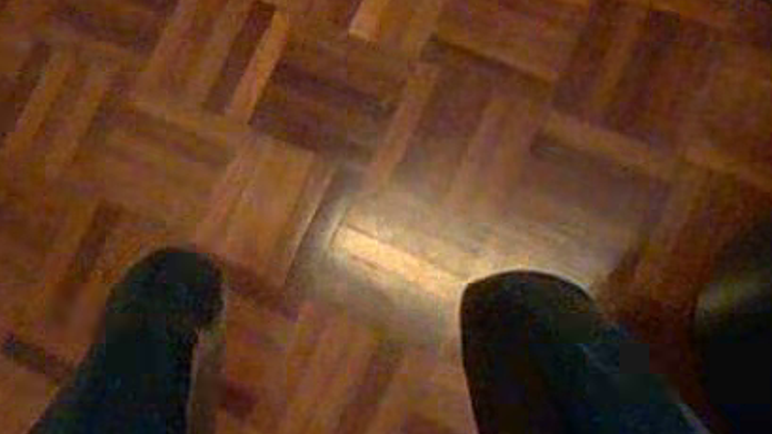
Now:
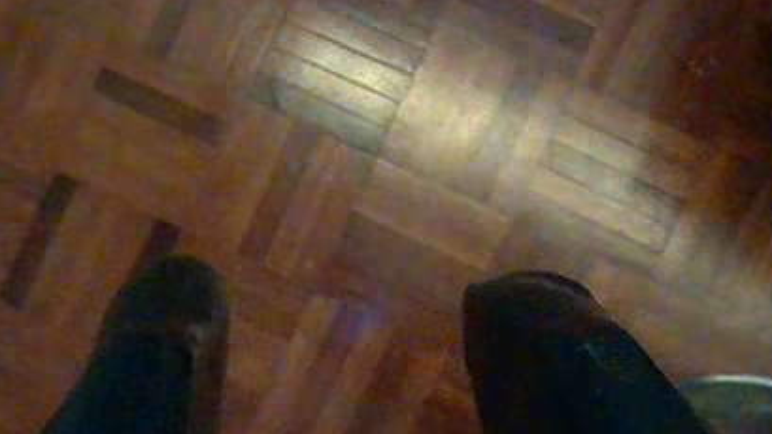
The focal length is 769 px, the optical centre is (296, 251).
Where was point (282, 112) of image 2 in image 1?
hidden
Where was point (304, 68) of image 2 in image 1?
hidden
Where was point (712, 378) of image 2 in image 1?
out of view
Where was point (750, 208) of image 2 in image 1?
out of view
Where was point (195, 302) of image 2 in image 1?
on the gripper
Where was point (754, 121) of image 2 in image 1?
hidden
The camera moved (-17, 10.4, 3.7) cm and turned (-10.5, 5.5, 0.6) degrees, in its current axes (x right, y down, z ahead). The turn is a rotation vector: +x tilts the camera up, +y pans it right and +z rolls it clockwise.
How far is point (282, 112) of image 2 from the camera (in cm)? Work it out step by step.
Same point in image 1: hidden, so can't triangulate
Depth by eye ≈ 62.4 cm
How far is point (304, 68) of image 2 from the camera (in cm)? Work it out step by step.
Same point in image 1: hidden, so can't triangulate
Depth by eye ≈ 62.3 cm
